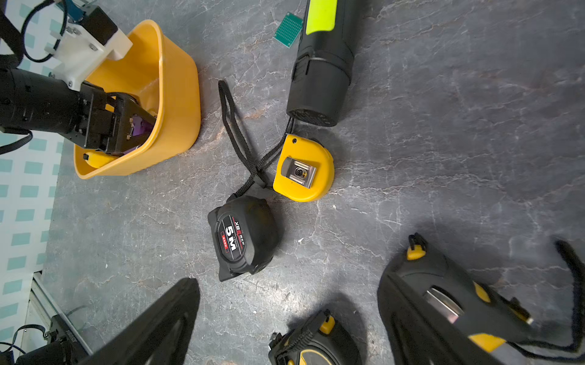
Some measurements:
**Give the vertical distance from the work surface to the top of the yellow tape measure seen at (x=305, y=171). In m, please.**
About 0.027 metres.

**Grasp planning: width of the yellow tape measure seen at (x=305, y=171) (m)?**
About 0.056 metres.

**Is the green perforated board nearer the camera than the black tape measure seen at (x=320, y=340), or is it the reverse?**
The black tape measure.

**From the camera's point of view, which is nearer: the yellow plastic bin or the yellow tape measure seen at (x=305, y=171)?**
The yellow tape measure.

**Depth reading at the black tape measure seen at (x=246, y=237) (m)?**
About 0.187 metres.

